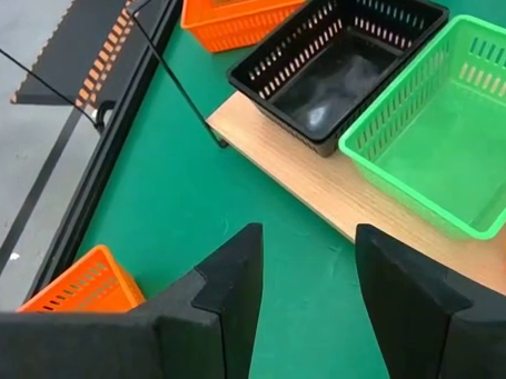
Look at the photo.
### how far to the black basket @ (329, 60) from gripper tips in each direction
0.043m right, 0.048m up, 0.291m forward

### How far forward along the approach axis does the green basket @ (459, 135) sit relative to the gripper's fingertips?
approximately 0.202m

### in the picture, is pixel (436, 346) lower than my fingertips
yes

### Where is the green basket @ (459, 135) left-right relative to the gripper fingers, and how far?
0.144m right

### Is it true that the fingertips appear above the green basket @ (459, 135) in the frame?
no

